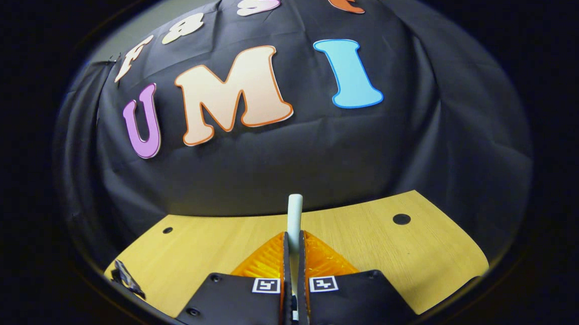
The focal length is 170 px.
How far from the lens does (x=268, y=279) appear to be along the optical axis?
0.061 m

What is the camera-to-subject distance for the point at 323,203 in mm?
505

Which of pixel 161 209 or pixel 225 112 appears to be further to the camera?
pixel 161 209

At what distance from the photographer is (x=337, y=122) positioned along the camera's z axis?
42.3cm

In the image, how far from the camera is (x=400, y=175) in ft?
1.575

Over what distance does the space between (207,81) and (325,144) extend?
0.427m

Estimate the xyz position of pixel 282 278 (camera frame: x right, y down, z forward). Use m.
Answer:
(-0.004, 0.072, 0.066)

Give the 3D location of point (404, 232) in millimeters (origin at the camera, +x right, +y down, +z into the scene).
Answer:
(286, 199, 287)

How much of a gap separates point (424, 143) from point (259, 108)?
596 mm

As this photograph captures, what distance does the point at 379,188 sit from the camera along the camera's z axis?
0.490 metres

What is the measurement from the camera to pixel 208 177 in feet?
1.600

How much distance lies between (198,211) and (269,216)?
29.5 cm

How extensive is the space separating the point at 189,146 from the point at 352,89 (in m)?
0.547

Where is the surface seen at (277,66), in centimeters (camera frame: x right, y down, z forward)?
(-3.6, -32.0, 39.0)

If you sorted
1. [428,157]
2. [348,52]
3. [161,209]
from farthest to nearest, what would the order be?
[161,209] > [428,157] > [348,52]

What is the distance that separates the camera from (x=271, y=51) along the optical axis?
1.240 ft

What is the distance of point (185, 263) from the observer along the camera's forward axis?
293 millimetres

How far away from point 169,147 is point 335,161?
0.553 metres

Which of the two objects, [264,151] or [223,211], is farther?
[223,211]

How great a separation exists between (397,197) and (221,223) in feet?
2.047

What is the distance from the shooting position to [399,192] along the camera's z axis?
495 mm

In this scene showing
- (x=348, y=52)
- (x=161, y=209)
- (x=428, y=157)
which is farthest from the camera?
(x=161, y=209)
